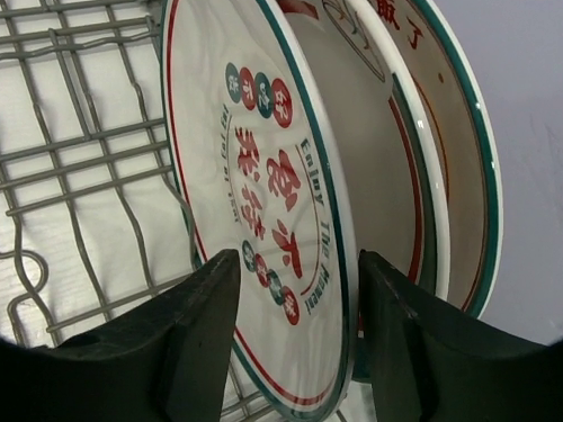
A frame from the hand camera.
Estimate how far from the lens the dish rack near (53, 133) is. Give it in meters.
About 0.268 meters.

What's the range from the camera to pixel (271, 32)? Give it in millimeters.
About 124 millimeters.

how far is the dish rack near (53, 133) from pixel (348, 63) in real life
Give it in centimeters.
About 19.6 centimeters.

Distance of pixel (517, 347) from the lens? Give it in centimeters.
About 6.8 centimeters.

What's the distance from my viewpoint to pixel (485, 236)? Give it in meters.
About 0.140 meters.

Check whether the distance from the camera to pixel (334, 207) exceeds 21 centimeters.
No.

